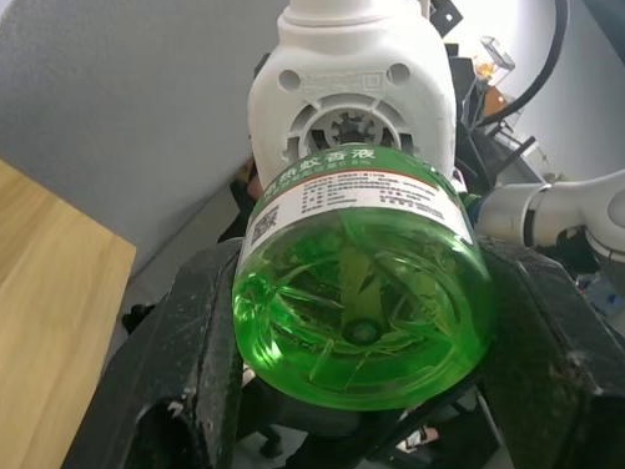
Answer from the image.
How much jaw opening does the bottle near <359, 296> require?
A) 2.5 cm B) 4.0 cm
B
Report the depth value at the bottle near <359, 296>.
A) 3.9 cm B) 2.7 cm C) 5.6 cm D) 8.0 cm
D
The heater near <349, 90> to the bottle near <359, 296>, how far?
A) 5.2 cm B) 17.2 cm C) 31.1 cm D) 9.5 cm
A
